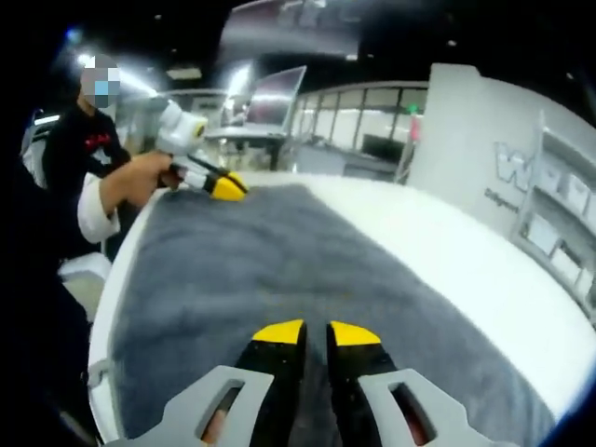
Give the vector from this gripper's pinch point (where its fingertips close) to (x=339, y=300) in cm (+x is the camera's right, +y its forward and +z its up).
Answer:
(1.8, 5.2, -1.3)

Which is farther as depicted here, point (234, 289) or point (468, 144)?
point (468, 144)

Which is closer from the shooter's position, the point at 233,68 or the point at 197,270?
the point at 197,270

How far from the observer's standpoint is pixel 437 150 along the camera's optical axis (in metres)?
2.184

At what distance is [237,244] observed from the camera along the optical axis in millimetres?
231

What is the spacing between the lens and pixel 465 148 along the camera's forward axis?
71.05 inches

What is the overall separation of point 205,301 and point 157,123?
28.2cm

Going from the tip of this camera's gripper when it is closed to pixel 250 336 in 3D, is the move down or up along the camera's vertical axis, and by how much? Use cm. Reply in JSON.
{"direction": "down", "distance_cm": 2.5}

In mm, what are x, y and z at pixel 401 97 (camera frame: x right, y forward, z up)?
(1749, 2808, 2504)

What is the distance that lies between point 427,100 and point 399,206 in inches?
112.04

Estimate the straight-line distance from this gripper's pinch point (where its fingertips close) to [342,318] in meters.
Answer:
0.044

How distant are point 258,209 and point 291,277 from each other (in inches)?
6.81

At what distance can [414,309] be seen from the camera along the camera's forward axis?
0.586 ft

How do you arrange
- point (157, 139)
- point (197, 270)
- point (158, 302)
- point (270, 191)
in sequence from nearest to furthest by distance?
point (158, 302), point (197, 270), point (157, 139), point (270, 191)

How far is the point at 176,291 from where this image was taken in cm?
14.3

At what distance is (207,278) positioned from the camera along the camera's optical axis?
6.65 inches

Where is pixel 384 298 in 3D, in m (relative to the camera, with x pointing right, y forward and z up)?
(0.080, 0.191, -0.074)

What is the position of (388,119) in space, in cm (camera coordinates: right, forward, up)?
(154.6, 318.5, 214.0)

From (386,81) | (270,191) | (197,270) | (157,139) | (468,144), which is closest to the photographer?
(197,270)

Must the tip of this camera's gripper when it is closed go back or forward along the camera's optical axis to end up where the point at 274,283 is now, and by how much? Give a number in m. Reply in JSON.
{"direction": "forward", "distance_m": 0.057}

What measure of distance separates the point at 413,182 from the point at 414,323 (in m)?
2.961

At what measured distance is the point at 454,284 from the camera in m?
0.229

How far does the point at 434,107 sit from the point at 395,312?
3143mm

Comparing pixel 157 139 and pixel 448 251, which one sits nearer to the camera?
pixel 157 139

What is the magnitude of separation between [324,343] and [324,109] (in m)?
5.443

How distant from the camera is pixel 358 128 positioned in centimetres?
382.9

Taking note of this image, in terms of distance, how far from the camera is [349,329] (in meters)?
0.096
